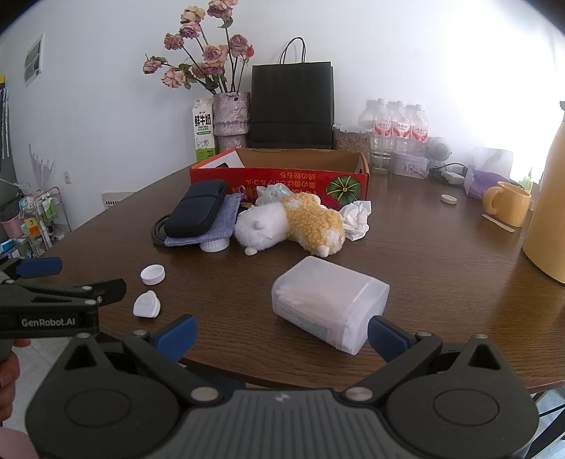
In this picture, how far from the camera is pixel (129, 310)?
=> 24.3cm.
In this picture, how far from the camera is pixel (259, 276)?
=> 29.2cm.
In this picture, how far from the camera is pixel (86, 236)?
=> 40.5cm.
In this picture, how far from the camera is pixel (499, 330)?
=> 19.6cm.
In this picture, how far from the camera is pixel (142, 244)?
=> 36.4cm.
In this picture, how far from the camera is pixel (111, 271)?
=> 30.5cm.
